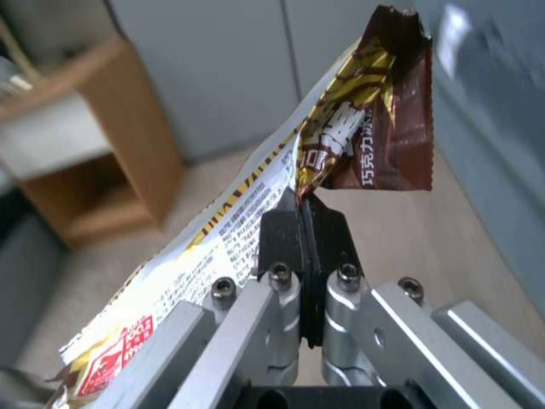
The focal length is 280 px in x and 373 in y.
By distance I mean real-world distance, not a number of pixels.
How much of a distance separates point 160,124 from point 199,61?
0.237 meters

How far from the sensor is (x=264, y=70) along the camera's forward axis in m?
1.065

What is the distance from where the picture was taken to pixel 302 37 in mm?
1021

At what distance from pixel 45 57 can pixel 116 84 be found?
0.326 metres

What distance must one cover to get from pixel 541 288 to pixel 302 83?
85.3 cm

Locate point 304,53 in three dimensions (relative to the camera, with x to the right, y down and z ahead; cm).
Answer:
(12.5, -43.4, 105.0)

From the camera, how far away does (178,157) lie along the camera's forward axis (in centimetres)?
117.3

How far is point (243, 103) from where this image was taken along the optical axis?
3.665ft

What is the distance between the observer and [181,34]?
96.8cm

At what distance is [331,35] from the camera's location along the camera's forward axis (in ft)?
3.355

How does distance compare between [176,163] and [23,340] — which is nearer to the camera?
[23,340]

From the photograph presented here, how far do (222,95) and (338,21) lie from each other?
48.4cm

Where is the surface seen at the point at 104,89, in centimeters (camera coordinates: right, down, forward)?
(-49.6, -25.7, 81.1)

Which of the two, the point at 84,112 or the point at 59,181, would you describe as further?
the point at 59,181

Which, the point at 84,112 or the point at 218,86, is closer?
the point at 84,112

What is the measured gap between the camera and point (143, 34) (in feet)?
3.119

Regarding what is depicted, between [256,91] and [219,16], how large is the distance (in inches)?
9.56

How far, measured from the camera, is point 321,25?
3.301 feet

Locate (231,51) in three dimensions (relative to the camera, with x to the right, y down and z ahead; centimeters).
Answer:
(-14.9, -42.7, 102.2)

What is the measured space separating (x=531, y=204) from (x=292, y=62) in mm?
803

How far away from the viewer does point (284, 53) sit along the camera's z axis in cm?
104.2
